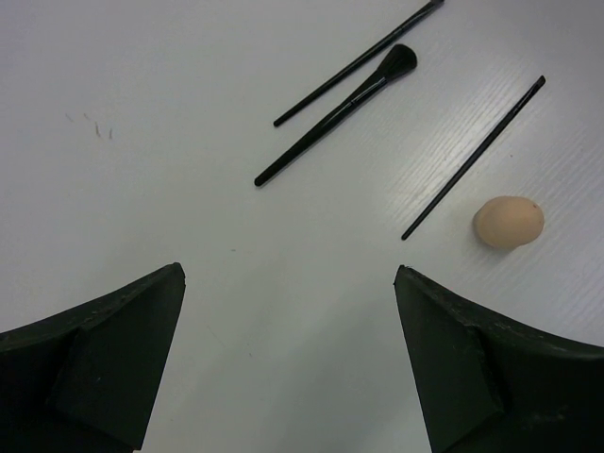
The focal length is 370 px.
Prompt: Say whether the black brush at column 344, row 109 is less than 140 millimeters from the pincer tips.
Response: no

